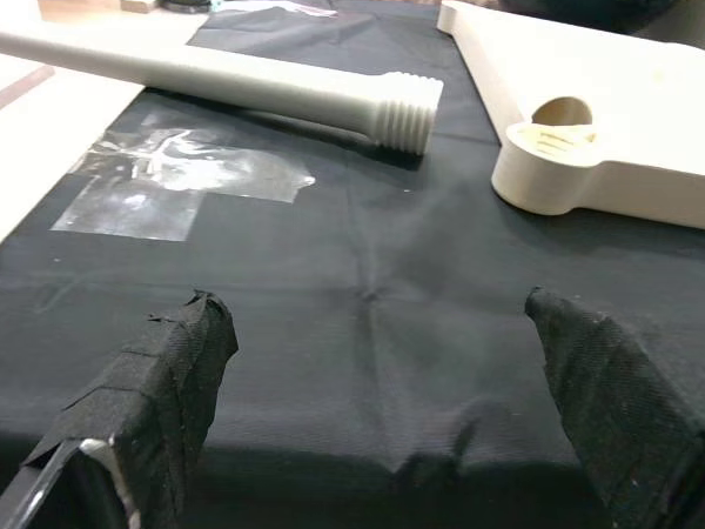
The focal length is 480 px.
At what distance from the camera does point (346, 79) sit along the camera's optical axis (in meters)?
0.309

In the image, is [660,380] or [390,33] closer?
[660,380]

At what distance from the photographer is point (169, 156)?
0.882 ft

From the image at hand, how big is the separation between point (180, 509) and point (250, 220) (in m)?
0.168

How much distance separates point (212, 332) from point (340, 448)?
0.072 m

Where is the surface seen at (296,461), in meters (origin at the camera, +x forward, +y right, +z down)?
(0.141, -0.016, 0.058)

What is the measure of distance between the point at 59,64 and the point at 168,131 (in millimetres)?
137

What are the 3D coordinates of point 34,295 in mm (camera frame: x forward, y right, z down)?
(174, -116, 11)

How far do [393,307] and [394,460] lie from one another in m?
0.067

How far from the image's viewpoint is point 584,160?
261 millimetres

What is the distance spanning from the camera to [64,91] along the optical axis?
0.323 meters

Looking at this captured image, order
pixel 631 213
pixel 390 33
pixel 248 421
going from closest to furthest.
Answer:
1. pixel 248 421
2. pixel 631 213
3. pixel 390 33

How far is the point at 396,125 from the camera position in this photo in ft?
0.984

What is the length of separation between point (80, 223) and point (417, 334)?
15.4 centimetres

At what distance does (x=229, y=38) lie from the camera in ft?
1.530

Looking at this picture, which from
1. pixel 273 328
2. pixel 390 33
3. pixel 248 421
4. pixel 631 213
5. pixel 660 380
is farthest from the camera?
pixel 390 33

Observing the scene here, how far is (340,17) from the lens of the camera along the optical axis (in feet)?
1.994

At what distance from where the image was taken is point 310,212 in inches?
9.67

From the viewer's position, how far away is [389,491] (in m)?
0.140

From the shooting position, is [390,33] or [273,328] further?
[390,33]

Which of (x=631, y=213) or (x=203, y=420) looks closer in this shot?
(x=203, y=420)

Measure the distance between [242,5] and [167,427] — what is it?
626mm

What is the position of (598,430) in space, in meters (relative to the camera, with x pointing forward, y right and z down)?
(0.080, 0.041, 0.028)
